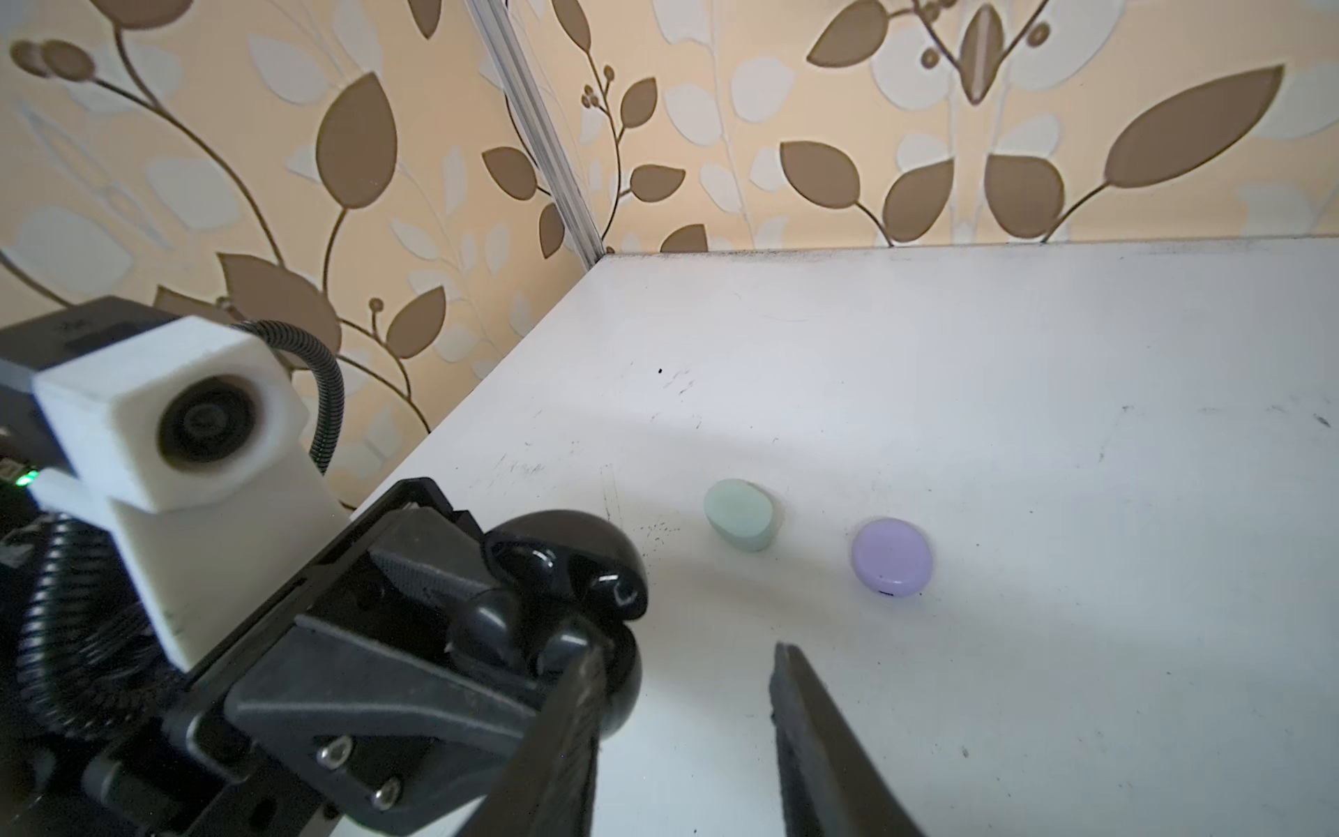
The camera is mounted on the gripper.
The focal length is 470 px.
**Question:** If the image were rotated a full 360 degrees, which side would the shut lilac case near 891,559 be on, right or left?
**Answer:** Right.

**Question:** Measured horizontally, which side edge of the photo is a longer distance from the shut lilac case near 891,559: right or left?
**Answer:** Left.

